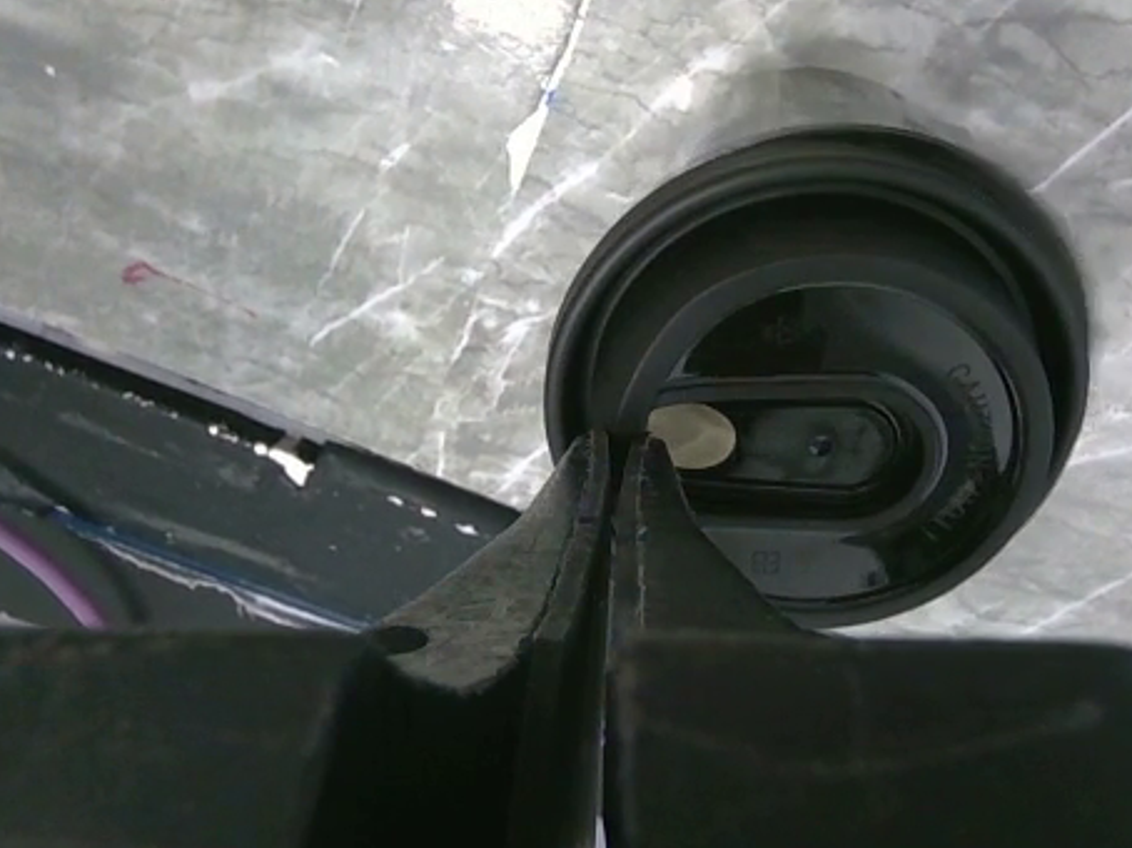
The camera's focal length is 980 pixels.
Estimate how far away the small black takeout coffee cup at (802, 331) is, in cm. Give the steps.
Physical size ≈ 7.9 cm
Edges: (626, 214), (1046, 493)
Size in the image = √((1046 − 626)² + (493 − 214)²) = 504 px
Depth = focal length × physical size ÷ size in the image = 980 × 7.9 ÷ 504 = 15.4 cm
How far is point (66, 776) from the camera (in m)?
0.03
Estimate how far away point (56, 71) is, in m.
0.26
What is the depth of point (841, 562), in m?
0.17
